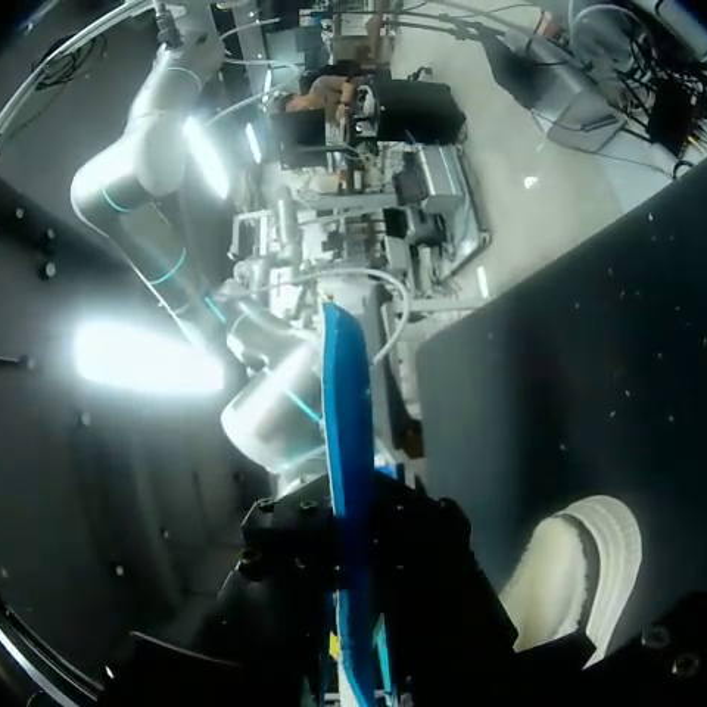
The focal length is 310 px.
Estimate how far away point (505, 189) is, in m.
1.248
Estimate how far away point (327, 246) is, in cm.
347.4
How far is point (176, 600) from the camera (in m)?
2.460
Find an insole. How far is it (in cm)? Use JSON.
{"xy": [342, 427], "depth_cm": 8.4}
